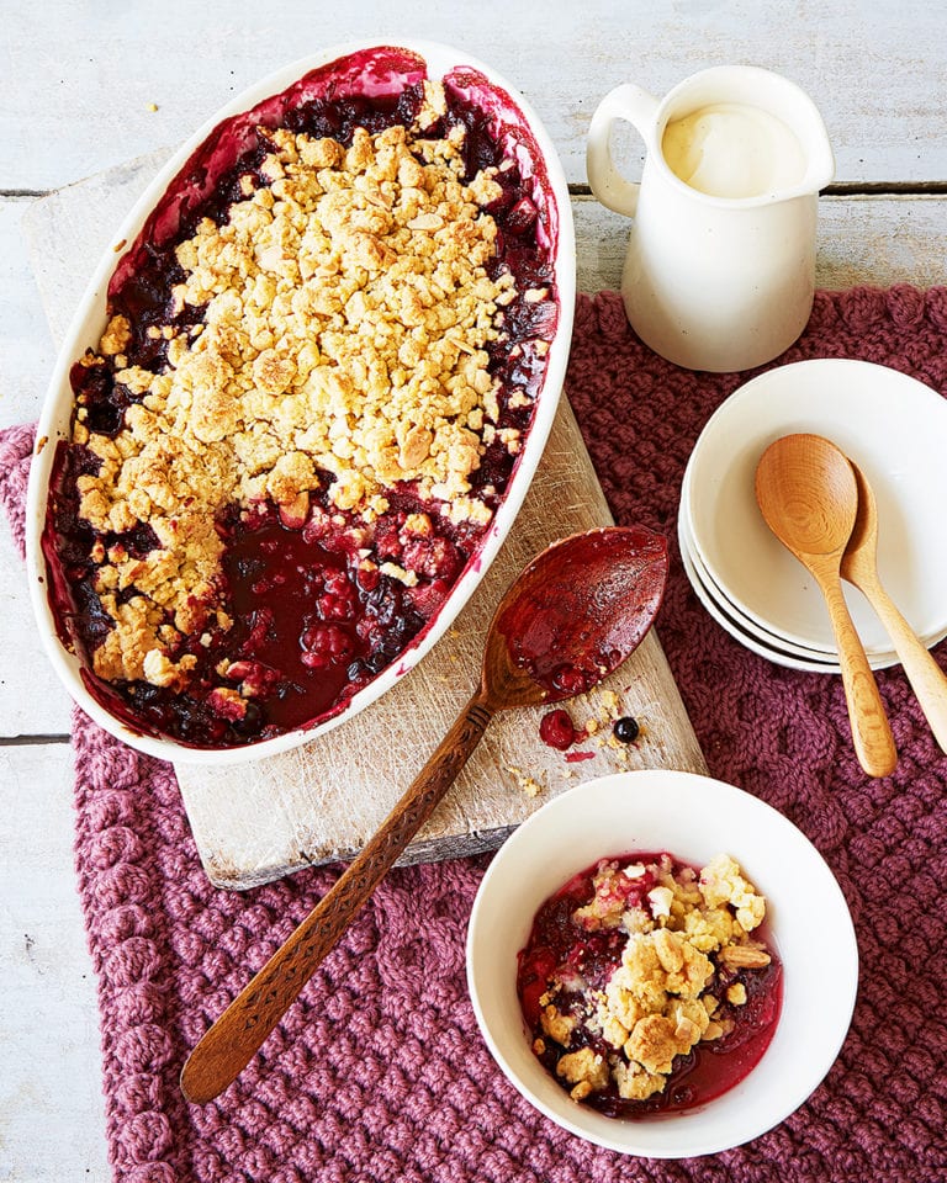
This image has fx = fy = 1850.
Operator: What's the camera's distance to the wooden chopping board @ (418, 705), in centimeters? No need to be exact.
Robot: 76 cm
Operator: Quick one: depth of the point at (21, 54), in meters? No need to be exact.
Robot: 0.85 m
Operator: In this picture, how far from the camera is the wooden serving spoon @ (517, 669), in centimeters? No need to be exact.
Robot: 75 cm
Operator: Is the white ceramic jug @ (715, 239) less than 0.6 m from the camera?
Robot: Nope
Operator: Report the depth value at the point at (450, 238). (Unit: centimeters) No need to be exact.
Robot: 75 cm
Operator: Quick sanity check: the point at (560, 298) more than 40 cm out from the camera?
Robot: Yep
